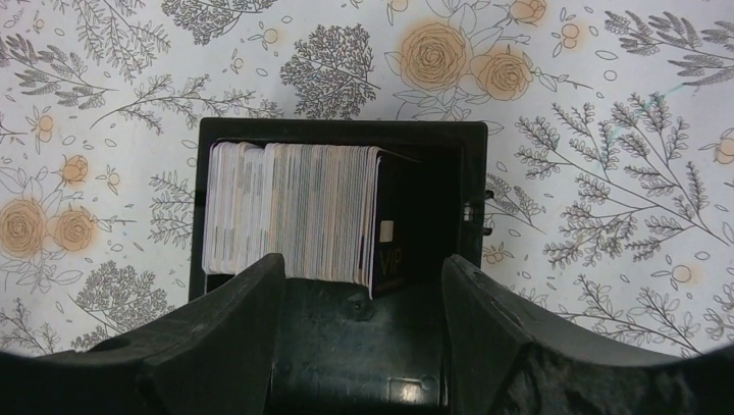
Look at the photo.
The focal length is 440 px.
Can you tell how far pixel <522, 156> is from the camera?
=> 0.240 meters
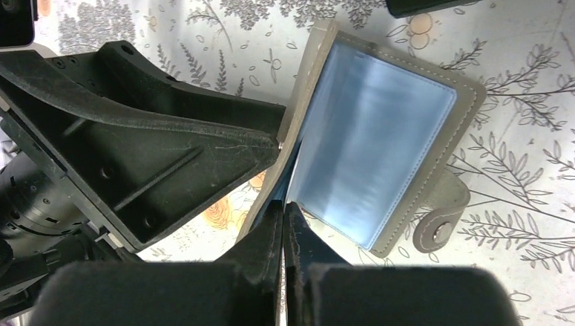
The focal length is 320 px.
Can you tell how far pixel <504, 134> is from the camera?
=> 0.141 meters
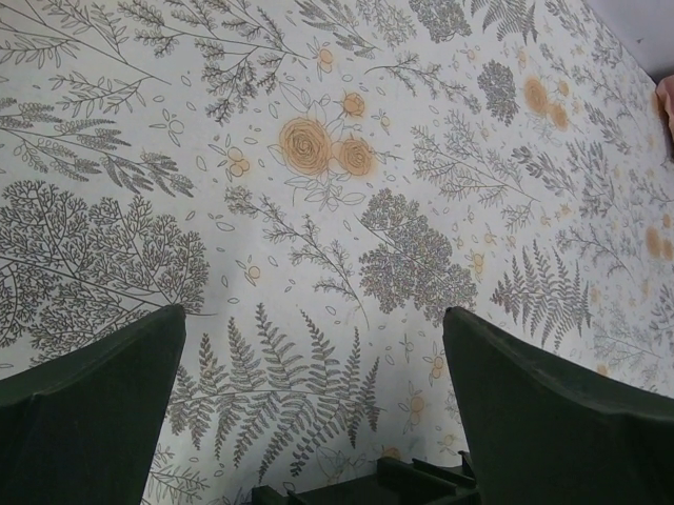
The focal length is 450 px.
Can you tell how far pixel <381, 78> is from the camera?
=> 0.346 meters
